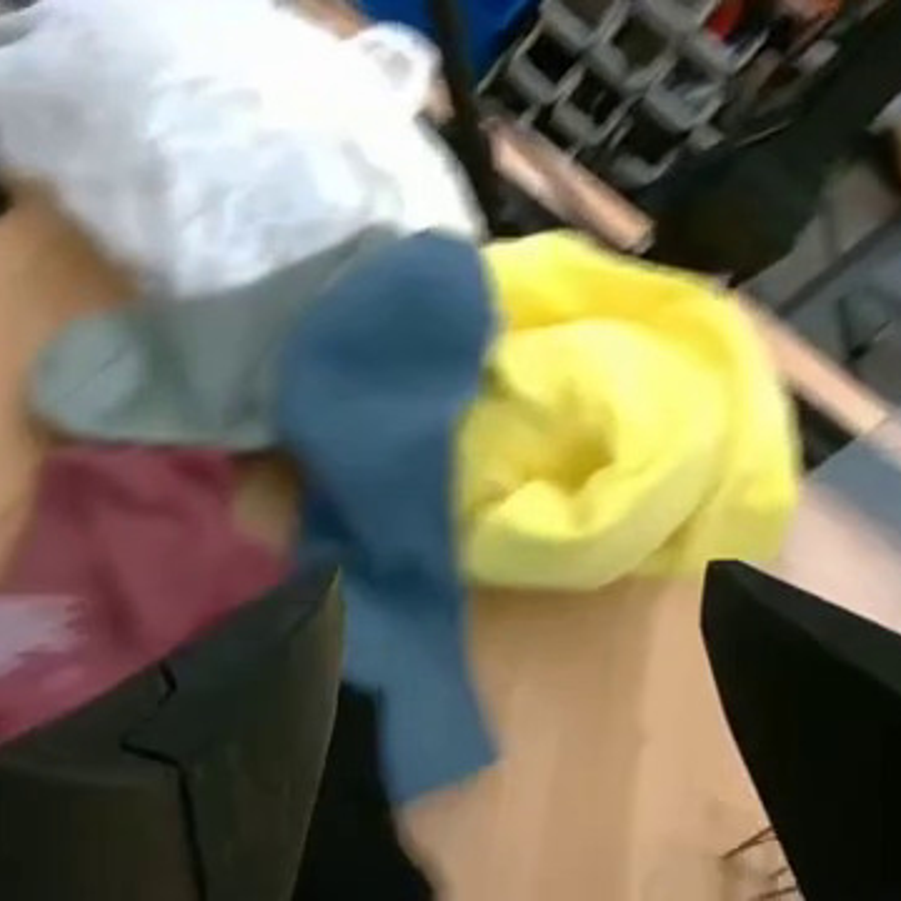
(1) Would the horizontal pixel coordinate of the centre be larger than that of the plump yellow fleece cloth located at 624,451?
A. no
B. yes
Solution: A
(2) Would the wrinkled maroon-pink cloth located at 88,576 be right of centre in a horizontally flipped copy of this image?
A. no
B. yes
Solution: B
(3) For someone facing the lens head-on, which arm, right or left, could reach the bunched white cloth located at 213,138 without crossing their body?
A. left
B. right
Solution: B
